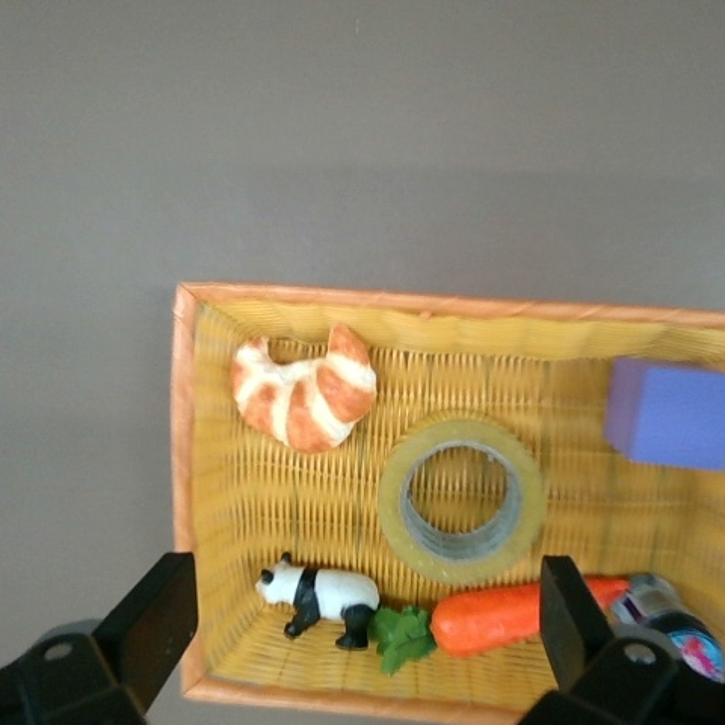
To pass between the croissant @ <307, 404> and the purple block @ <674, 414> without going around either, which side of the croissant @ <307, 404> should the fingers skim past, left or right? right
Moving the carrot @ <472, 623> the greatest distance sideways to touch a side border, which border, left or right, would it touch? left
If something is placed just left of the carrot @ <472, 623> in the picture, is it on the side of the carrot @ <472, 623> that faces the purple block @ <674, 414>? no
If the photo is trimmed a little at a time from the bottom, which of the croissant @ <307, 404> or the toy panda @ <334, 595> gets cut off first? the toy panda
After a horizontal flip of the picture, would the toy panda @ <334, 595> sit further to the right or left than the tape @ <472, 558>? right
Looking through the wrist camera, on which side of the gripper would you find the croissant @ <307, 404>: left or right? left
